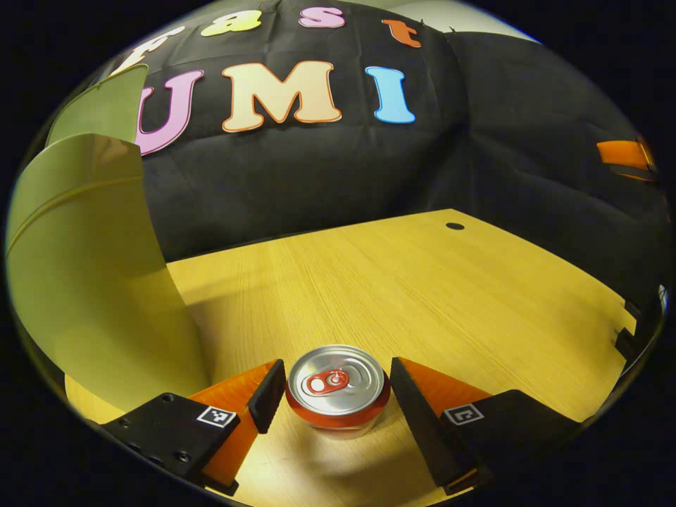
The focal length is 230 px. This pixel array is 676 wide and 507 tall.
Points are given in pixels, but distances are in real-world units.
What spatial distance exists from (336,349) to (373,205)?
2.083ft

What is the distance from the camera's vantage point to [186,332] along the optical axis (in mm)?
203

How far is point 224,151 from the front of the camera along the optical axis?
0.46 m

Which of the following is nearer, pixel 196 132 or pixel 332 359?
pixel 332 359

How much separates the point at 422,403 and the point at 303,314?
0.23m

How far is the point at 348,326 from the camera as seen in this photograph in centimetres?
26.7

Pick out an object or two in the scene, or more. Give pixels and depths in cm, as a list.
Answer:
- upright red aluminium pop can (338,390): 10.6 cm

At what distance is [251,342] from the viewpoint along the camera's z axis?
0.24 m

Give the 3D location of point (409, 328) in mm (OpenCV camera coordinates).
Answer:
(89, 106, 254)

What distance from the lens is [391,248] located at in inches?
17.79

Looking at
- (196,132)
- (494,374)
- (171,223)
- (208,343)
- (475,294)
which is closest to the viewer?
(494,374)

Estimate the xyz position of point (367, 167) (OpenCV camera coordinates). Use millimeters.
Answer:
(90, -294, 625)

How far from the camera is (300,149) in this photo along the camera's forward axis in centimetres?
53.2

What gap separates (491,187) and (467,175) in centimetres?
10.7

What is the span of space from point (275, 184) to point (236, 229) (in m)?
0.18

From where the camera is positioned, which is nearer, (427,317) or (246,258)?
(427,317)

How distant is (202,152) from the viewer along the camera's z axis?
0.43m

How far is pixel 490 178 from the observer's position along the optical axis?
60.6 cm
